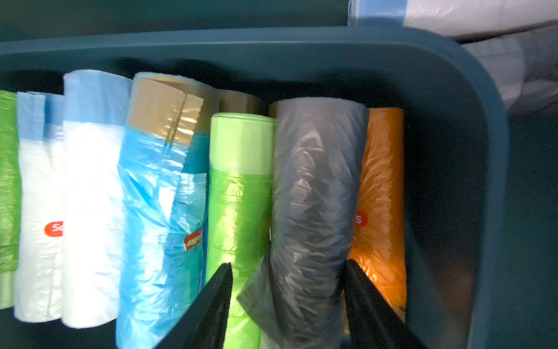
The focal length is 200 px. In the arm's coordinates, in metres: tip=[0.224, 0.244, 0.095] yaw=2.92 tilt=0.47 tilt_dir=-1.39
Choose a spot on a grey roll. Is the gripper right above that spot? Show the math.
Grey roll: pixel (289, 298)
Going straight down, the gripper lands at: (288, 280)
Gap right in the image ≈ 0.002 m
Gap up in the image ≈ -0.004 m
Image right, in the arm's axes = (cos(yaw), sin(yaw)) = (cos(2.92), sin(2.92)) = (-0.976, 0.220)
Image up, in the arm's axes = (-sin(yaw), cos(yaw)) = (-0.220, -0.976)
Move = gap right × image right + gap up × image up = 0.002 × (-0.976, 0.220) + (-0.004) × (-0.220, -0.976) = (-0.001, 0.004) m
New position = tip + move = (0.224, 0.244) + (-0.001, 0.004) = (0.223, 0.248) m
Distance to move = √((-0.001)² + 0.004²) = 0.004 m
Lined up (within 0.02 m)? 0.004 < 0.02, so yes
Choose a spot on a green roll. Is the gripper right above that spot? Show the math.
Green roll: pixel (243, 133)
Going straight down, the gripper lands at: (288, 280)
Gap right in the image ≈ -0.024 m
Gap up in the image ≈ 0.065 m
Image right, in the arm's axes = (cos(yaw), sin(yaw)) = (cos(2.92), sin(2.92)) = (-0.976, 0.220)
Image up, in the arm's axes = (-sin(yaw), cos(yaw)) = (-0.220, -0.976)
Move = gap right × image right + gap up × image up = -0.024 × (-0.976, 0.220) + 0.065 × (-0.220, -0.976) = (0.009, -0.069) m
New position = tip + move = (0.224, 0.244) + (0.009, -0.069) = (0.233, 0.175) m
Distance to move = √(0.009² + (-0.069)²) = 0.070 m
Lined up (within 0.02 m)? 0.070 ≥ 0.02, so no
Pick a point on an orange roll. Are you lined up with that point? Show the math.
Orange roll: pixel (378, 240)
Going straight down, the gripper lands at: (288, 280)
Gap right in the image ≈ 0.051 m
Gap up in the image ≈ 0.007 m
Image right, in the arm's axes = (cos(yaw), sin(yaw)) = (cos(2.92), sin(2.92)) = (-0.976, 0.220)
Image up, in the arm's axes = (-sin(yaw), cos(yaw)) = (-0.220, -0.976)
Move = gap right × image right + gap up × image up = 0.051 × (-0.976, 0.220) + 0.007 × (-0.220, -0.976) = (-0.051, 0.004) m
New position = tip + move = (0.224, 0.244) + (-0.051, 0.004) = (0.173, 0.248) m
Distance to move = √((-0.051)² + 0.004²) = 0.051 m
Lined up (within 0.02 m)? 0.051 ≥ 0.02, so no
